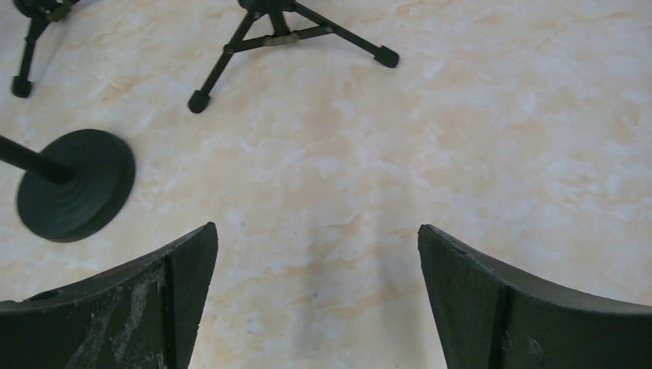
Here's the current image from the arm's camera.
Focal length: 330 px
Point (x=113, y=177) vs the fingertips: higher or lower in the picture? In the picture, point (x=113, y=177) appears higher than the fingertips.
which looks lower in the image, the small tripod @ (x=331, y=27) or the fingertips In the image, the fingertips appear lower than the small tripod @ (x=331, y=27).
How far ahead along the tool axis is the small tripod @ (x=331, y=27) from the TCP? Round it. The small tripod @ (x=331, y=27): 21cm.
